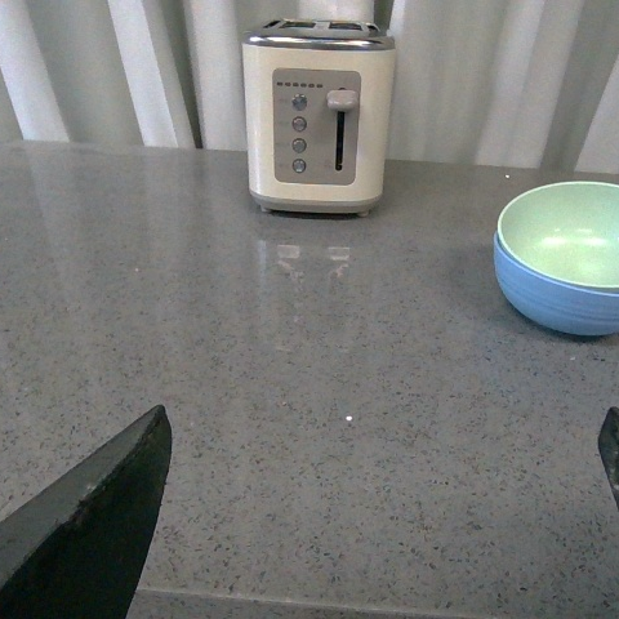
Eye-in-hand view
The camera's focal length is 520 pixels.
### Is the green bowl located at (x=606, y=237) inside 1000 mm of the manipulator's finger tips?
Yep

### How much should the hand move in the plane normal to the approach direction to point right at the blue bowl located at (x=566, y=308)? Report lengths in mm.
153 mm right and 102 mm down

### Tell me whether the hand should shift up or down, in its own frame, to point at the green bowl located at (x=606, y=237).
Down

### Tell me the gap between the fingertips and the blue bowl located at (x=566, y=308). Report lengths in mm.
294 mm

